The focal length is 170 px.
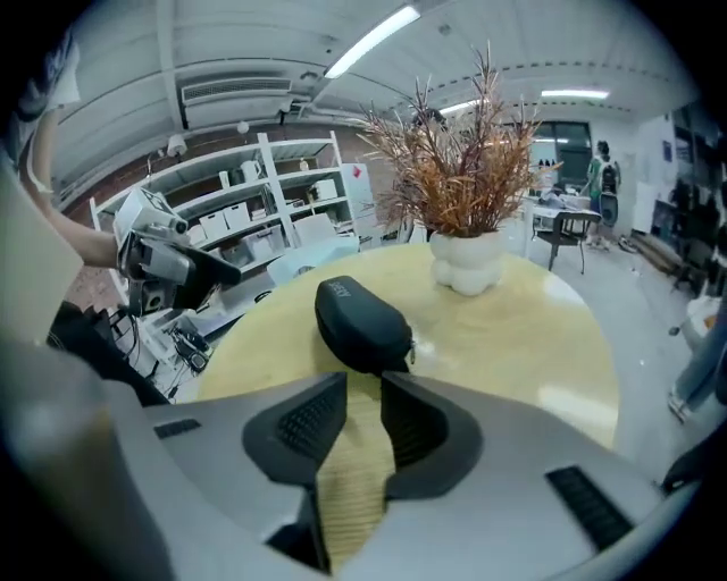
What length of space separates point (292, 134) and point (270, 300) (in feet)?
10.31

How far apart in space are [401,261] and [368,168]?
12.262 ft

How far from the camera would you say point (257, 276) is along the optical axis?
7.445 ft

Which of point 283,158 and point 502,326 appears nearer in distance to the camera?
point 502,326

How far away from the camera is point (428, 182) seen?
161 mm

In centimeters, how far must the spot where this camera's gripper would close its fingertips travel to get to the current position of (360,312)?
5.7

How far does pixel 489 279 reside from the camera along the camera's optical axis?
0.662 ft

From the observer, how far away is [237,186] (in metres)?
1.40

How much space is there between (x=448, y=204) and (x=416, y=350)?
6.35 inches

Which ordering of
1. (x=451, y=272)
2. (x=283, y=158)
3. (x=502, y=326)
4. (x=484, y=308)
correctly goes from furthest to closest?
(x=283, y=158) → (x=451, y=272) → (x=484, y=308) → (x=502, y=326)

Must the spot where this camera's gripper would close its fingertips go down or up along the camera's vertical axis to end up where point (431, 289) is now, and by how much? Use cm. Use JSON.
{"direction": "up", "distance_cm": 4.9}

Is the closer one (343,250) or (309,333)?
(309,333)

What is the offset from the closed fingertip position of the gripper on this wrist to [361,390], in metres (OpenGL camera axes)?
(0.005, -0.037, -0.029)

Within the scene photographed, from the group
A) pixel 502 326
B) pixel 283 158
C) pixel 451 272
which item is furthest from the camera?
pixel 283 158

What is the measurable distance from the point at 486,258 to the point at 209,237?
2.12 m

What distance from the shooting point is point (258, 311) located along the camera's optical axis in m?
0.33

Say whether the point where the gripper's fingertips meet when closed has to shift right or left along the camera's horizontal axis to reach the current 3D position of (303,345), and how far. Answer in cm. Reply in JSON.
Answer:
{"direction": "left", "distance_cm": 7.0}

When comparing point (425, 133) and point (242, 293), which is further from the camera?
point (242, 293)

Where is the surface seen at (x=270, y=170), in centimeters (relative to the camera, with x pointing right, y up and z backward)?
(-105.1, 132.7, -157.8)

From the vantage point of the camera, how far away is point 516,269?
0.24 meters

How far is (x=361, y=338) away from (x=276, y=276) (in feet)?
3.70

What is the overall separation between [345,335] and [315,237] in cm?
201.8

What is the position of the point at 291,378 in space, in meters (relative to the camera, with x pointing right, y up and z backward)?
(-0.077, -0.097, -0.163)

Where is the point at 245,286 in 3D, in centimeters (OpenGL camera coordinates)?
(-168.1, 1.6, -216.5)

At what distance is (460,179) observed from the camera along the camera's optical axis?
14.3cm

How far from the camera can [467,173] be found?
141 millimetres

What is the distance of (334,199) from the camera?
222.2 centimetres
